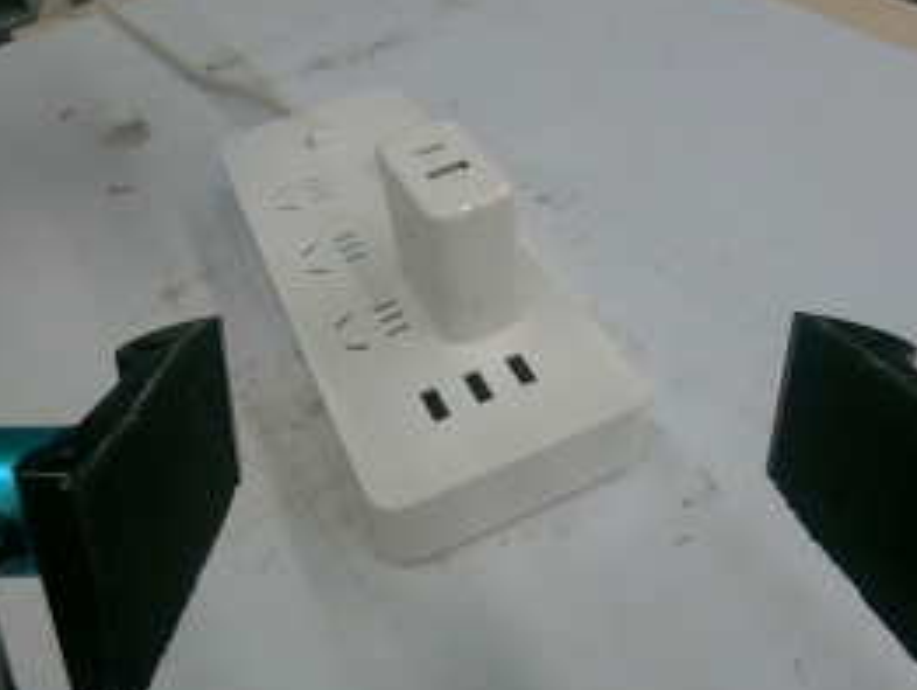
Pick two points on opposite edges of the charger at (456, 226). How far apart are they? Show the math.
Actual size ≈ 6.7 cm
Endpoints: (432, 120), (482, 339)
Size in pixels = √((482 − 432)² + (339 − 120)²) = 225 px
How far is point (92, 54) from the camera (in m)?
0.476
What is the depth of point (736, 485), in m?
0.225
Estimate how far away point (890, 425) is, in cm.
8.8
